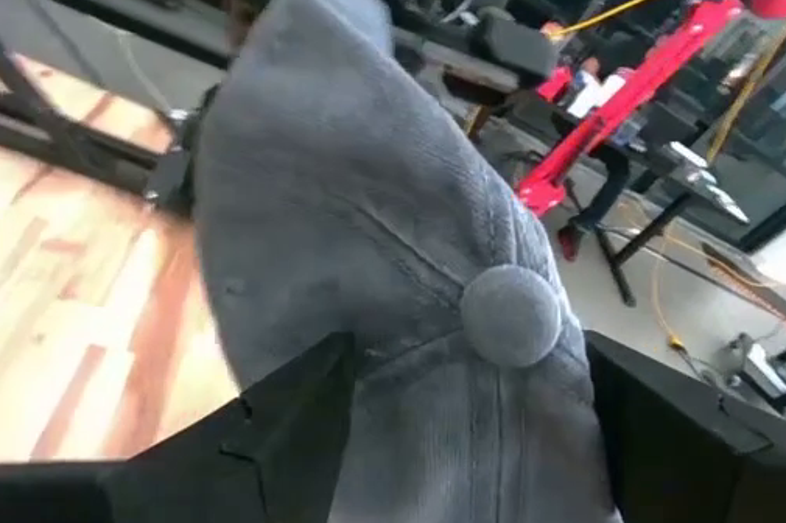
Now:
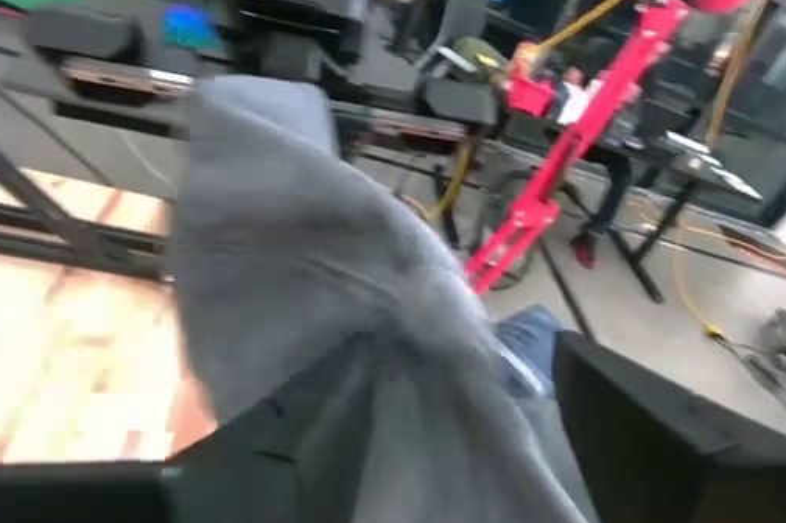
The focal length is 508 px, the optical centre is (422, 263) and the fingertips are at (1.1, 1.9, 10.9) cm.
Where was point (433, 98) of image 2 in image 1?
[496, 39]
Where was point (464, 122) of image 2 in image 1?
[522, 72]
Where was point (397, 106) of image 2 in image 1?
[451, 43]
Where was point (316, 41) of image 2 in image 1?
out of view
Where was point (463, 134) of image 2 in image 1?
[516, 86]
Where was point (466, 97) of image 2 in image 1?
[531, 43]
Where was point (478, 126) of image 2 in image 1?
[525, 80]
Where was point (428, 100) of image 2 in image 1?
[490, 40]
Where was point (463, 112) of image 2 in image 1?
[525, 60]
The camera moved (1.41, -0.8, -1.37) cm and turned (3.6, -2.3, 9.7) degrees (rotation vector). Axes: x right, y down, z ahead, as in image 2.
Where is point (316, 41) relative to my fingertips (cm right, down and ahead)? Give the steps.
Match in image 1: out of view, so can't triangulate
Depth ≈ 21.0 cm
Right of the camera = (x − centre x) × depth ÷ focal length = (316 − 422) × 21.0 ÷ 508 = -4.4 cm
Down from the camera = (y − centre y) × depth ÷ focal length = (41 − 263) × 21.0 ÷ 508 = -9.2 cm
Offset = (right, down, depth) − fingertips = (-4.4, -9.2, 21.0) − (1.1, 1.9, 10.9) = (-5.5, -11.1, 10.1) cm
Is that point where the fingertips would close? no
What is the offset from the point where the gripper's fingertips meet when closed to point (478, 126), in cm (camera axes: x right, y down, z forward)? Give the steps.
Match in image 1: (525, 80)
Lens distortion: small
With the camera's turn undone = (525, 80) rotated by (-3.6, 2.3, -9.7) degrees = (515, 98)
Parallax in x = 515 − 478 = 37 px
Pixels from centre = 515 − 422 = 93 px
Depth = (focal length × move right − pixels from centre × move ahead) ÷ parallax = (508 × 1.41 − 93 × (-1.37)) ÷ 37 = (716.28 − (-127.41)) ÷ 37 = 843.69 ÷ 37 = 22.8 cm
Right of the camera = (x − centre x) × depth ÷ focal length = (478 − 422) × 22.8 ÷ 508 = 2.5 cm
Down from the camera = (y − centre y) × depth ÷ focal length = (126 − 263) × 22.8 ÷ 508 = -6.1 cm
Offset = (right, down, depth) − fingertips = (2.5, -6.1, 22.8) − (1.1, 1.9, 10.9) = (1.4, -8.0, 11.9) cm
Is that point where the fingertips would close? no
